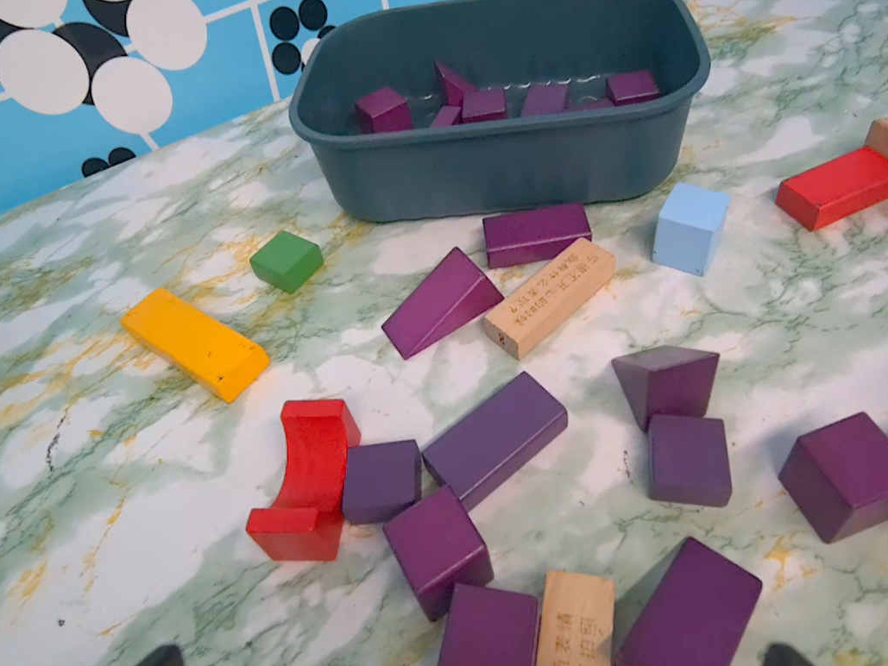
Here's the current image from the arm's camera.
(1) Is the horizontal gap from the yellow bar near column 221, row 359 to the right edge bigger than half the image width?
Solution: yes
(2) If objects were handed over in order from the top of the image to the bottom, which of the light-blue cube near column 693, row 211 or the red arch block near column 296, row 527 would be handed over last?
Solution: the red arch block
(3) Would a coin placed midway between the light-blue cube near column 693, row 211 and the yellow bar near column 221, row 359 be on the left of the yellow bar near column 221, row 359 in the photo?
Solution: no
(4) To tow the light-blue cube near column 693, row 211 closer to the centre of the photo, which side of it should the rope be tied to, right or left?
Solution: left
(5) Were the photo printed and hung upside down on a wall, which of the yellow bar near column 221, row 359 or the light-blue cube near column 693, row 211 would be seen nearer the floor?
Solution: the light-blue cube
